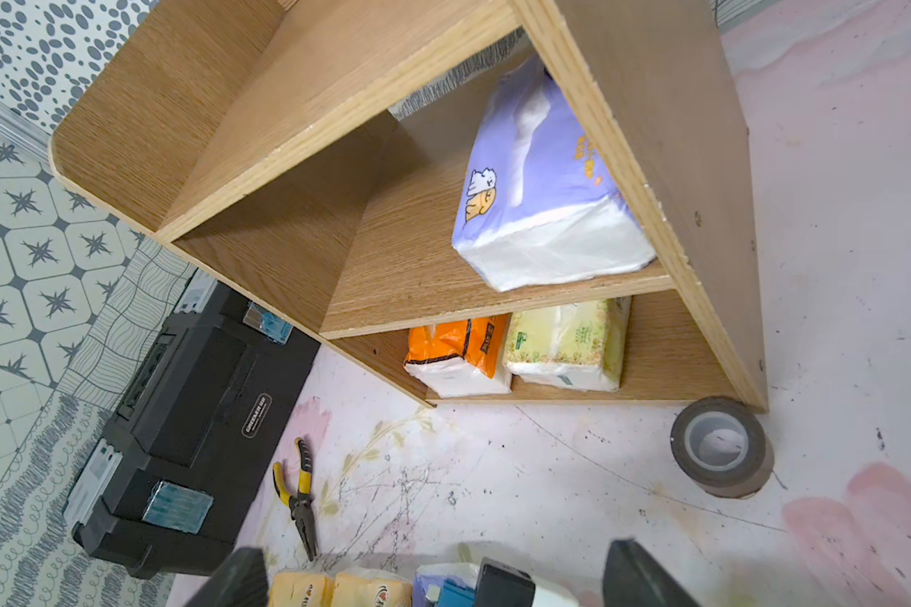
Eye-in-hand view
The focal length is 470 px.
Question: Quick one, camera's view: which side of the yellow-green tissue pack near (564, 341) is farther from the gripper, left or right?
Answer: Right.

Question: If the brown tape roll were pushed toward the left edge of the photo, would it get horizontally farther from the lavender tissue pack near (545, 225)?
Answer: No.

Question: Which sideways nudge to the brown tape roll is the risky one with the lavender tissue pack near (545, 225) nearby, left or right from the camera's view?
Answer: Left.

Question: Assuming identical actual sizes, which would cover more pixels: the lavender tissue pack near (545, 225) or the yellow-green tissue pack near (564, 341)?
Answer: The lavender tissue pack.

